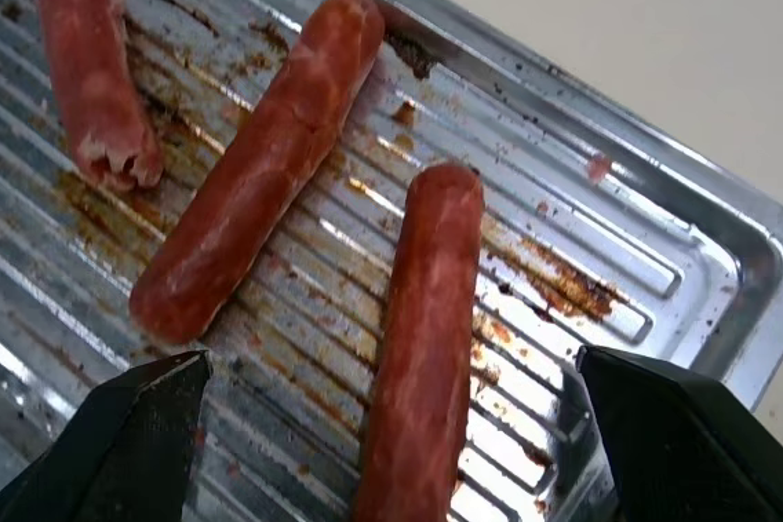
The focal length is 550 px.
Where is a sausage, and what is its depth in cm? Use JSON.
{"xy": [290, 134], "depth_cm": 12.0}
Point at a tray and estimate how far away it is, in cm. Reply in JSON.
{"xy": [666, 259], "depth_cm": 12.5}
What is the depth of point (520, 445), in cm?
11.1
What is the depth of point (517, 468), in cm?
10.9
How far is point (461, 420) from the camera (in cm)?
10.3
